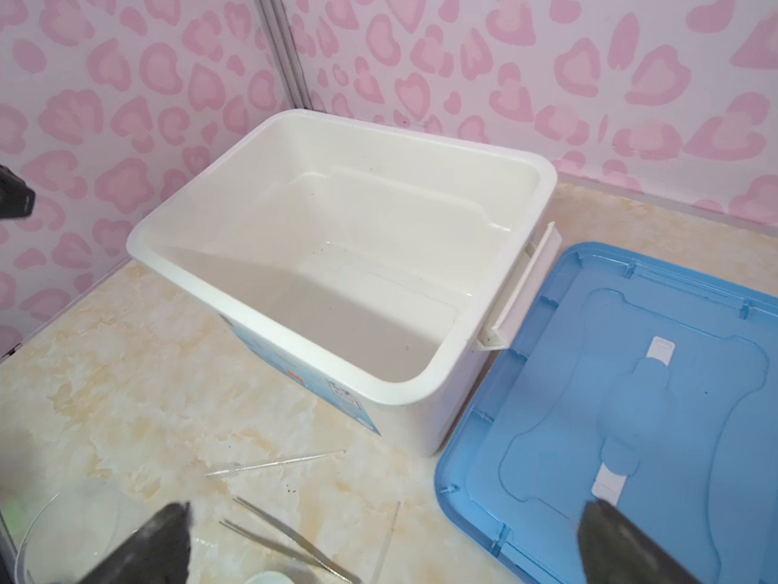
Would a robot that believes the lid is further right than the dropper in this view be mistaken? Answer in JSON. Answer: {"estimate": "no"}
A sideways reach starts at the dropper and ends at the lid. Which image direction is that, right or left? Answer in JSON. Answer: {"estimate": "right"}
